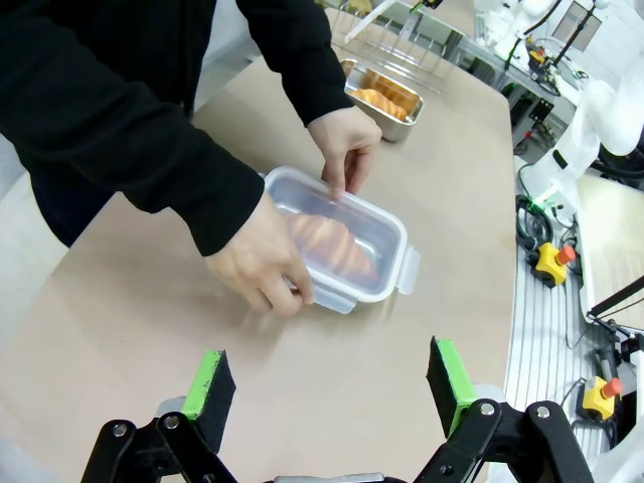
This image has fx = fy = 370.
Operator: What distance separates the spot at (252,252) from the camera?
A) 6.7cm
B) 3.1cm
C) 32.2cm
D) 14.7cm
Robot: C
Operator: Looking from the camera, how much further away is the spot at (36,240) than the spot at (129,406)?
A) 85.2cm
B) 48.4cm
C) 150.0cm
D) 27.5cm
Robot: A
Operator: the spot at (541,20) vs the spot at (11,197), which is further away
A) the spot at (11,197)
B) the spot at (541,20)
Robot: B
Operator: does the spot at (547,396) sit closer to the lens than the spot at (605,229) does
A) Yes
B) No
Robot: A
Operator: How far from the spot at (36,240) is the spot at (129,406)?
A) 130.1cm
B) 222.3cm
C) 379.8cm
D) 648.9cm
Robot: A
